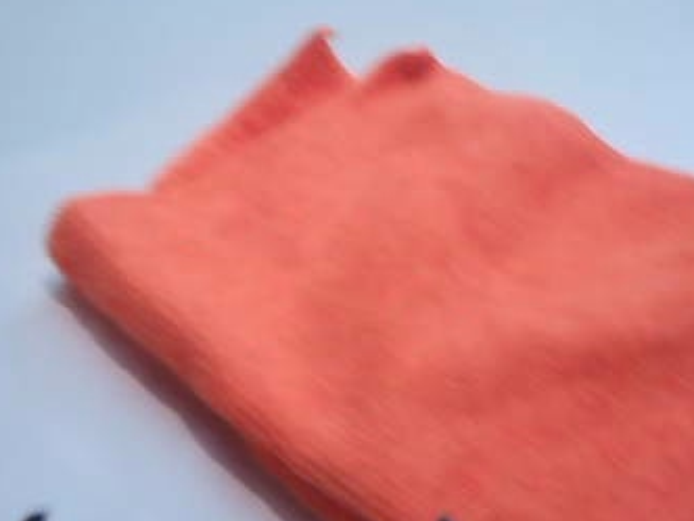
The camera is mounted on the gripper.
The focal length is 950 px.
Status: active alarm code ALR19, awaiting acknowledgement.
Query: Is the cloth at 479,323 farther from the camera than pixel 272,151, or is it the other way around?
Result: pixel 272,151
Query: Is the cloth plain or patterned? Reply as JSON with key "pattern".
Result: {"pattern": "plain"}
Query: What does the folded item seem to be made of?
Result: Soft fabric
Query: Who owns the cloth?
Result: Can't tell from the photo.
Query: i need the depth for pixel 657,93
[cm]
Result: 33.9 cm
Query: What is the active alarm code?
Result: ALR19
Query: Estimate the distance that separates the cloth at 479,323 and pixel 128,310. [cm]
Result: 8.9 cm
